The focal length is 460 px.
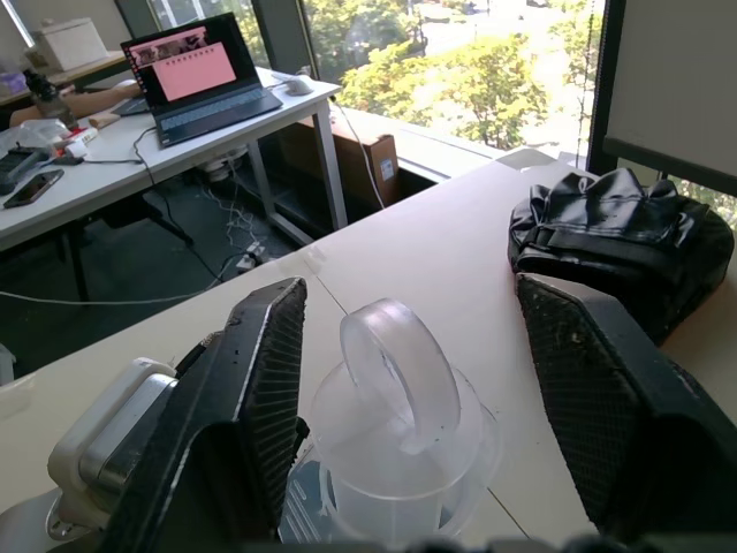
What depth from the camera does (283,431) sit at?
76 millimetres

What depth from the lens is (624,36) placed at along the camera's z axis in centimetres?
69.0

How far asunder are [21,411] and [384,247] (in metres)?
0.46

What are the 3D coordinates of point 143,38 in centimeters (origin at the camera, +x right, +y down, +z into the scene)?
(-58.5, -63.2, 115.5)

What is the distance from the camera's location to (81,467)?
136mm

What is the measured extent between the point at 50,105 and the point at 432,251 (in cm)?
129.5

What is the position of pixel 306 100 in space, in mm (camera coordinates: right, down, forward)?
(-155, -472, 1181)

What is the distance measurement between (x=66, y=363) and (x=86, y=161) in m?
0.81

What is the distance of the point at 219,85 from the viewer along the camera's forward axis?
1270mm

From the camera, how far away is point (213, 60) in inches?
48.71

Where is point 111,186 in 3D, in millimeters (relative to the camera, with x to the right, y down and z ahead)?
(-578, -209, 1002)

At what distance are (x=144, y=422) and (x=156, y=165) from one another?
3.380 ft

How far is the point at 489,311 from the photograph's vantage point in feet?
1.53

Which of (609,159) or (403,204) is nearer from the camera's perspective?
(403,204)

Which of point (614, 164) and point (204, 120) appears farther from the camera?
point (204, 120)

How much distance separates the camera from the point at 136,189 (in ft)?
3.40

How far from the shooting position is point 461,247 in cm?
56.0

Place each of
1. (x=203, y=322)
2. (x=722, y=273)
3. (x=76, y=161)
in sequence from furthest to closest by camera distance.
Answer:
(x=76, y=161) → (x=203, y=322) → (x=722, y=273)

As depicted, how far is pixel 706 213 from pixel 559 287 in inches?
17.11

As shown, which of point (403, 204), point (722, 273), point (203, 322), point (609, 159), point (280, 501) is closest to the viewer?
point (280, 501)

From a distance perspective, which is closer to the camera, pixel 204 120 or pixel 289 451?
pixel 289 451

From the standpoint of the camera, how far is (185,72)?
1224mm

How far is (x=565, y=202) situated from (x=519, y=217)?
0.05 meters
